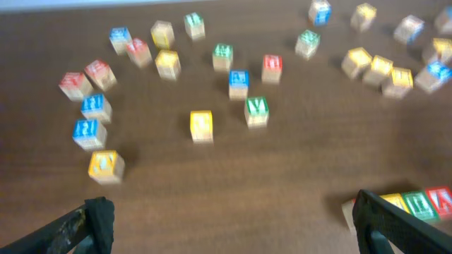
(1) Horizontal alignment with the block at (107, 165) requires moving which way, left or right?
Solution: Left.
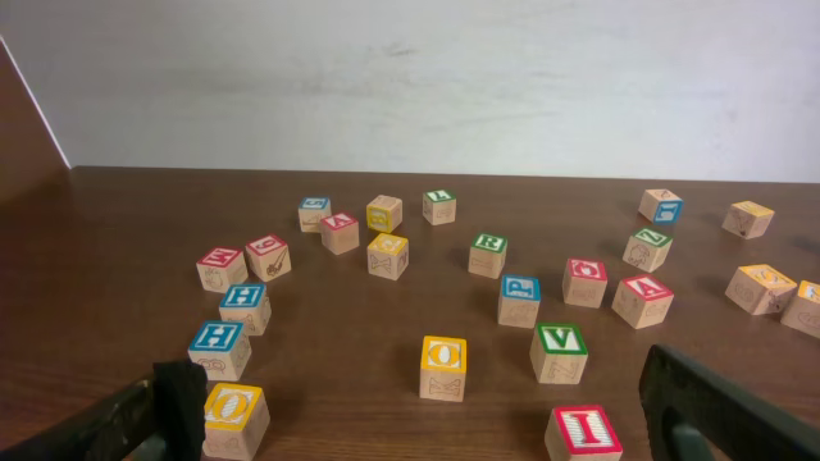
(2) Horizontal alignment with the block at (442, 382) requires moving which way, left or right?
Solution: Right.
